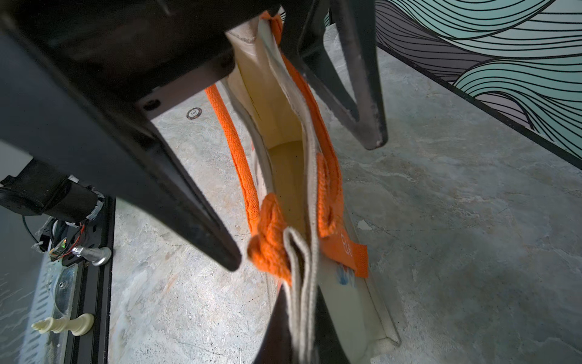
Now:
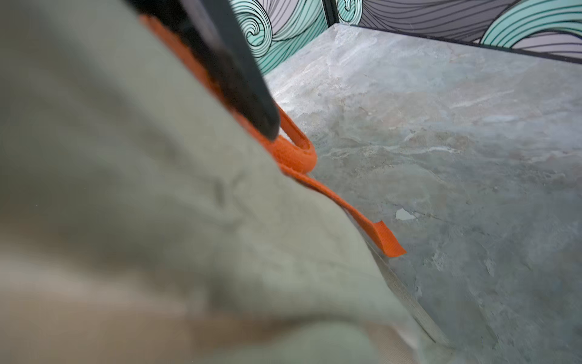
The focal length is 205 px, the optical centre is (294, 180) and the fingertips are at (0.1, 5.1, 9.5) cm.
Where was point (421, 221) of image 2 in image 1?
[376, 233]
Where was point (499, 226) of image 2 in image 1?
[428, 246]
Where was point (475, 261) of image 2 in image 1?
[406, 269]
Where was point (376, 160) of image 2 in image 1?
[351, 174]
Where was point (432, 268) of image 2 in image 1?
[376, 270]
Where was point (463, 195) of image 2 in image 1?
[409, 217]
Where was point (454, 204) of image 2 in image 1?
[401, 223]
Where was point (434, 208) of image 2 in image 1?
[387, 224]
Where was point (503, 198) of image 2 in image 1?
[435, 225]
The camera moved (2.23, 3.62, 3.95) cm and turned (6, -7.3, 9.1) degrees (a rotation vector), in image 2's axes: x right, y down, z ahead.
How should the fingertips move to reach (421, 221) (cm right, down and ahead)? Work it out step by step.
Match in image 1: (376, 233)
Lens distortion: small, but non-square pixels can throw off triangulation
Depth ≈ 24.3 cm
Right of the camera ≈ 15.1 cm
Down from the camera ≈ 4.5 cm
Offset = (right, down, depth) - fingertips = (15.1, 4.5, 24.3) - (0.1, 5.1, 9.5) = (15.0, -0.6, 14.8) cm
Would closing now pinch that exact spot? no
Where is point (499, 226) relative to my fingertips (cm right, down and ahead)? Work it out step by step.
Match in image 1: (428, 246)
Lens distortion: small, but non-square pixels can throw off triangulation
Depth ≈ 21.4 cm
Right of the camera ≈ 21.5 cm
Down from the camera ≈ 4.5 cm
Offset = (right, down, depth) - fingertips = (21.5, 4.5, 21.4) - (0.1, 5.1, 9.5) = (21.4, -0.6, 11.9) cm
Would closing now pinch that exact spot? no
